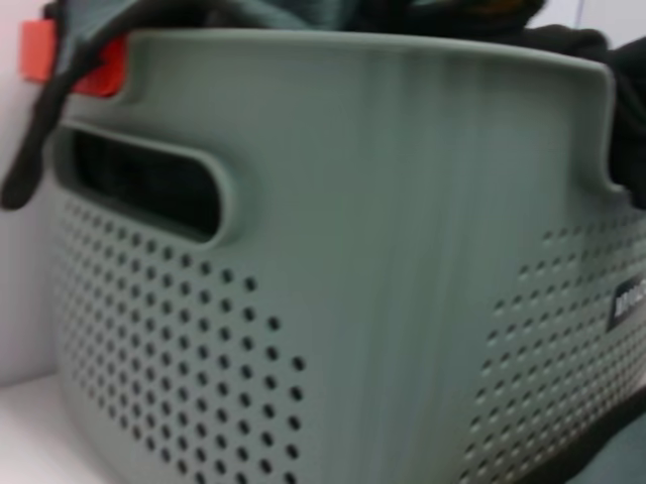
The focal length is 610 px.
From where this photo was taken, how far away is point [268, 290]? Answer: About 0.190m
Compared with point [405, 229], is point [86, 103] farther from the camera? True or false? Answer: True
Say how far point [268, 290] is from point [85, 344]. Answer: About 0.134m
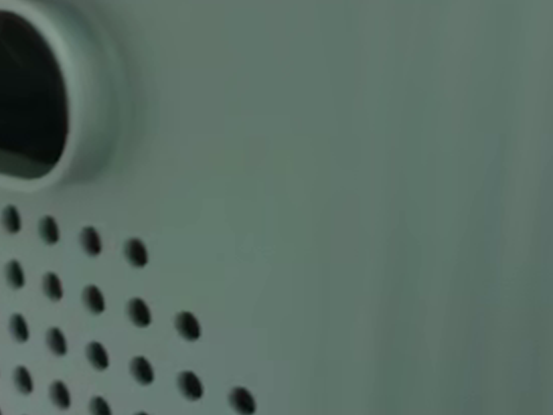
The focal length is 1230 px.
From where this photo was taken, how far away is point [98, 262]? Answer: About 0.203m
Say how far point [98, 262] is from point [112, 29]. Answer: About 0.041m
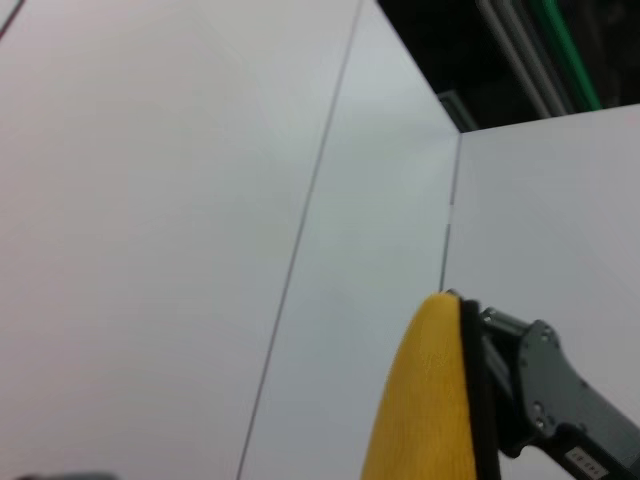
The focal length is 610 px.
From where this photo was taken, how far away is point [72, 374]? Answer: About 0.479m
Say how far point [72, 374] is from point [269, 241]. Answer: About 0.267m
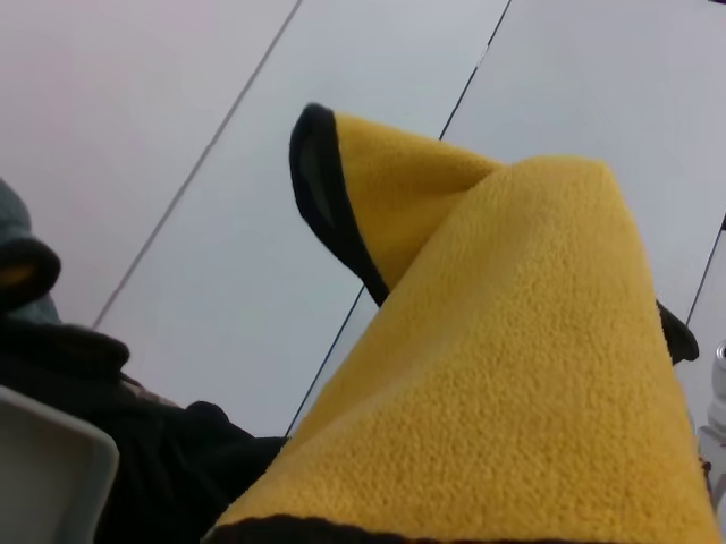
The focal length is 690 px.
From where this photo was taken, how far away is point [322, 330]? Answer: About 0.837m
Say how far point [334, 67] is from point [85, 19]. Answer: About 0.289m
